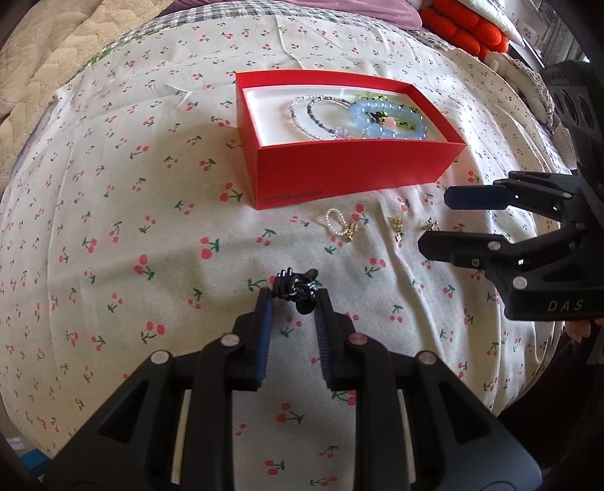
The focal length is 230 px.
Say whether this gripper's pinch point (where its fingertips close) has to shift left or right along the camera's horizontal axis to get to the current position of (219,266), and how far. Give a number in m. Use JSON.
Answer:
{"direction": "left", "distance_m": 0.043}

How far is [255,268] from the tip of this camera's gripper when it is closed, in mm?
29

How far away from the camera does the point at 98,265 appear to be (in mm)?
121

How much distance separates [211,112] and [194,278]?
149mm

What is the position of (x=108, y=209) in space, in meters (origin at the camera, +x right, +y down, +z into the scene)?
(-0.143, -0.022, 0.139)

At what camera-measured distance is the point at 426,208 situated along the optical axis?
18.1 centimetres

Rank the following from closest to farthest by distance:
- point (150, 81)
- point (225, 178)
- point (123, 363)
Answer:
1. point (123, 363)
2. point (225, 178)
3. point (150, 81)

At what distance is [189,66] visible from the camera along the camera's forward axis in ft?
0.665

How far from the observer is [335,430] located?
0.334 ft

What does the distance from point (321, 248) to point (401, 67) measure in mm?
349

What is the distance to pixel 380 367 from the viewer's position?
0.062 m

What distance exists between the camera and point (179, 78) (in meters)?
0.196

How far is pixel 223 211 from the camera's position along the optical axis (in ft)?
0.481

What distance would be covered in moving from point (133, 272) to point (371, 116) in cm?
20.9

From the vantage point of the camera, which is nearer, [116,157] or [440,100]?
[116,157]

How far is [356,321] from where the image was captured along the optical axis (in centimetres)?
13.4

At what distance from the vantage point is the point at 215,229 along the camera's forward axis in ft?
0.463

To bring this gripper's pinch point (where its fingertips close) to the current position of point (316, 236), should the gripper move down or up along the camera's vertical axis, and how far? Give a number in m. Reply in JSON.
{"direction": "up", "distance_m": 0.036}

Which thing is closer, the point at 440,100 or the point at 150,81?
the point at 150,81

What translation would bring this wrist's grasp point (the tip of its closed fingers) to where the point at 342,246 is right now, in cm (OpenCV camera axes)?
(3.4, -2.9, 2.5)

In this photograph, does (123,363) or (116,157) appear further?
(116,157)

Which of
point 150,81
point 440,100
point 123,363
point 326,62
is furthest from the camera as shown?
point 440,100

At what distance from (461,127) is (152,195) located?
0.349 metres

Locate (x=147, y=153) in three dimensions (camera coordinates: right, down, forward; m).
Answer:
(-0.121, -0.071, 0.158)

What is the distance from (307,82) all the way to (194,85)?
0.135 metres

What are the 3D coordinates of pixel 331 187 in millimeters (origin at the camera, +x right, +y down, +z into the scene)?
(27, -35, 155)

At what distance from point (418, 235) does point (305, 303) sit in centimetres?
11.4
